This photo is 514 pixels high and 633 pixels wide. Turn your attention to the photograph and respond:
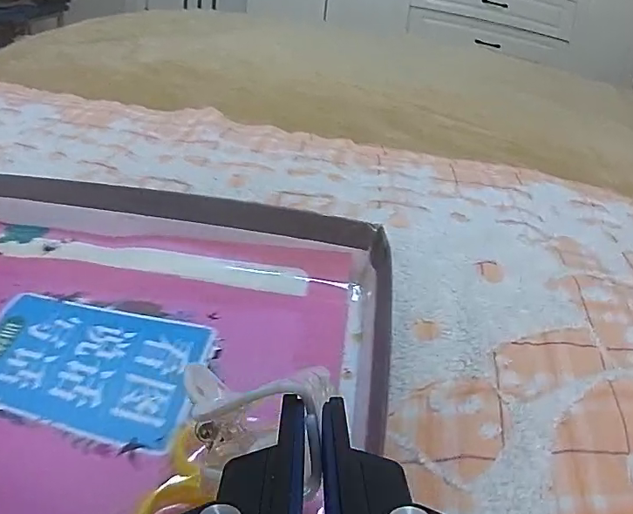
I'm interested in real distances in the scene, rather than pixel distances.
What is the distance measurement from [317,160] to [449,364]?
0.261 m

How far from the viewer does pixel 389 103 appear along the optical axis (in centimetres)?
72.6

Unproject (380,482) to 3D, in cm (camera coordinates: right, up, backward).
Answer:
(1.2, -4.1, -9.2)

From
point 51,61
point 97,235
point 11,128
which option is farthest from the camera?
point 51,61

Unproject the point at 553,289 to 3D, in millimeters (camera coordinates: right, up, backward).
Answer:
(163, -21, -343)

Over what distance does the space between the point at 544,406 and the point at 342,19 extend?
2.507m

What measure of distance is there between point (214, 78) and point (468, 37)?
200.1 cm

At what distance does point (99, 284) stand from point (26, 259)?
0.204 ft

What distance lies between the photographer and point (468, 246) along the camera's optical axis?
37.9 centimetres

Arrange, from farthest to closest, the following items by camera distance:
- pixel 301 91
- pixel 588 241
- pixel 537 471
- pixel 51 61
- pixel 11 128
pixel 51 61
pixel 301 91
pixel 11 128
pixel 588 241
pixel 537 471

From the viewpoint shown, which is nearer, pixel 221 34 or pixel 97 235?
pixel 97 235

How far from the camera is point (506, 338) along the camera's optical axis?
291 mm

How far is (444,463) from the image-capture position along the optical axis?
215 mm

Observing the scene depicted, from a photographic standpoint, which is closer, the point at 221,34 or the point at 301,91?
the point at 301,91

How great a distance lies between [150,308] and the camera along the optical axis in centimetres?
28.5

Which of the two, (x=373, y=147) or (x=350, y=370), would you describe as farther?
(x=373, y=147)

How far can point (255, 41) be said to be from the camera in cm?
106.5

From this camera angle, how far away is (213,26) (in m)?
1.224

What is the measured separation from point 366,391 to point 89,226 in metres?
0.220

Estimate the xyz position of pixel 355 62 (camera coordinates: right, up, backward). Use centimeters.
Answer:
(7.4, 37.1, -97.1)

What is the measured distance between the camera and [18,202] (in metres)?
0.336

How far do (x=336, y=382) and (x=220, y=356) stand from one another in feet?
0.193

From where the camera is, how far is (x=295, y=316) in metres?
0.294
